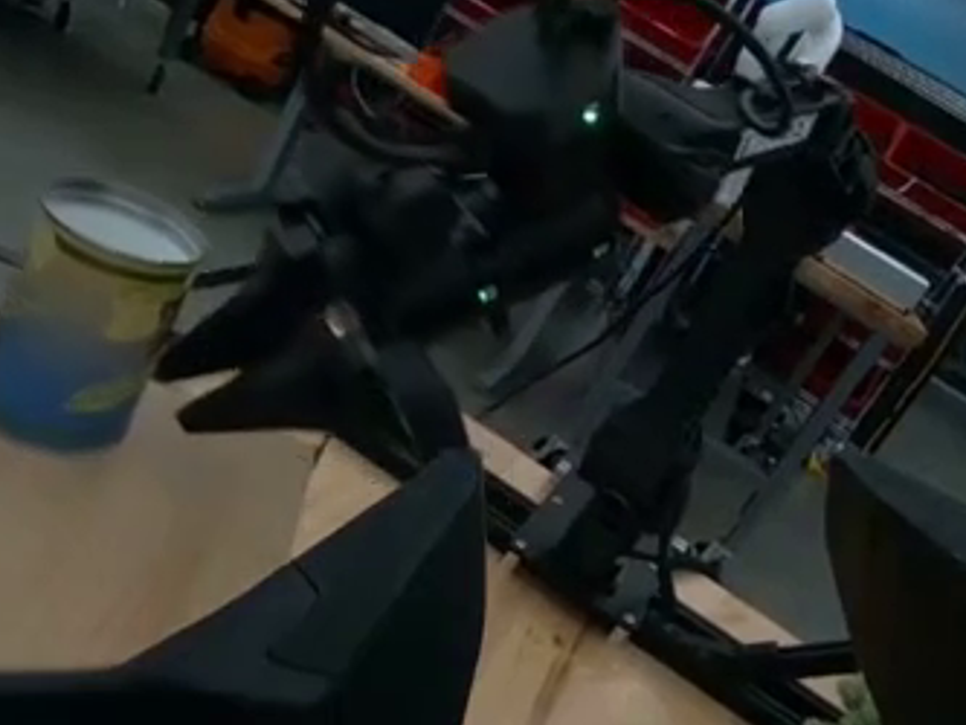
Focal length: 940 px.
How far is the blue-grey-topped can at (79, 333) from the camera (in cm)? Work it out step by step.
True span ~ 11.5 cm
Edges: (34, 446), (137, 193)
Span in pixels = sqrt((137 - 34)**2 + (446 - 193)**2) = 273 px
Depth = focal length * true span / span in pixels = 940 * 11.5 / 273 = 39.6 cm
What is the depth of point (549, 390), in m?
3.516
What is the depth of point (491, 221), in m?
0.404
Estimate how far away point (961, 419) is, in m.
5.715
